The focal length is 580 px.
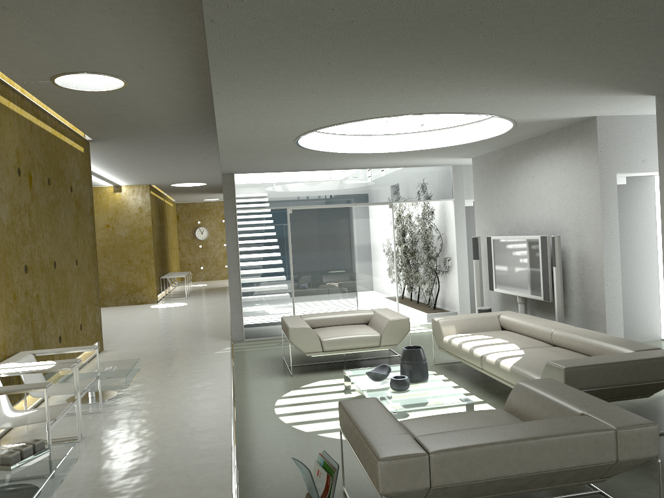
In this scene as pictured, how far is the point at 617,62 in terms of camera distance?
3.99 meters

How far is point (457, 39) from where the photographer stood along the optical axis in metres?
3.31

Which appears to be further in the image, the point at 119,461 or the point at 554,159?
the point at 554,159

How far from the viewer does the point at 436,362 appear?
7.02 metres

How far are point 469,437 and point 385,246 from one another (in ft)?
22.7

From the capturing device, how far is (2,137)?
18.2ft

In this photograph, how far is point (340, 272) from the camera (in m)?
9.58

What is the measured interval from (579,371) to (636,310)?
2675 millimetres

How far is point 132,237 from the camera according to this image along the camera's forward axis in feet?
52.1

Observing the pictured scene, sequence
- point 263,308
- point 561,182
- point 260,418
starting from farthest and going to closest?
point 263,308, point 561,182, point 260,418

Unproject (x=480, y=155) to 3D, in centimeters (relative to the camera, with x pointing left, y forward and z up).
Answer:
(-227, 880, 142)

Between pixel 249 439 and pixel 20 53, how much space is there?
12.3 feet

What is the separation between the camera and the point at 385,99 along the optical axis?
4727 millimetres

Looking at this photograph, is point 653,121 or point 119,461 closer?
point 119,461

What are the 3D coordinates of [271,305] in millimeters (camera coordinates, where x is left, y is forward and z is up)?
(993, 9426, -924)

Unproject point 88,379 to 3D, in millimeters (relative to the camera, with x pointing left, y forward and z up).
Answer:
(2321, 5500, -1246)

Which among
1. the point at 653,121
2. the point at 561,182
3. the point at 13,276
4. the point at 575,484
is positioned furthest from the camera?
the point at 561,182

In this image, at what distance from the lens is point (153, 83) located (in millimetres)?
5986

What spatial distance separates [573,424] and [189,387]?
181 inches

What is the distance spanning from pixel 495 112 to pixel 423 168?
4.30 meters

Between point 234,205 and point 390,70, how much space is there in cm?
579

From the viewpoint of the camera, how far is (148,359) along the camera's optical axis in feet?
26.9

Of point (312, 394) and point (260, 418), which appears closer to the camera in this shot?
point (260, 418)
